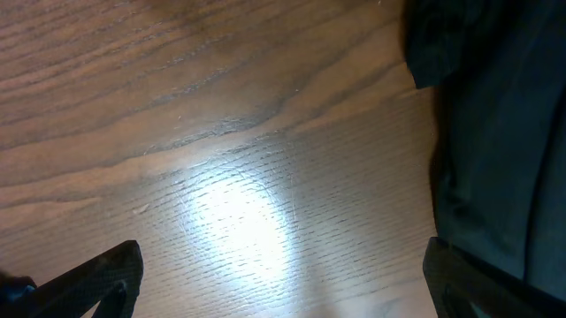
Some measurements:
Please determine how far apart pixel (261, 18) and pixel (25, 300) are. (in meters)
0.160 meters
I'm trying to tell which is farther from the camera, pixel (25, 300) or pixel (96, 55).
Pixel (96, 55)
is pixel (272, 234) further away than 0.3 meters from cam
Answer yes or no.
No
pixel (529, 180) or pixel (261, 18) nearer to camera
Pixel (261, 18)
does the camera sit more than 0.057 meters from pixel (463, 299)
Answer yes or no.
Yes
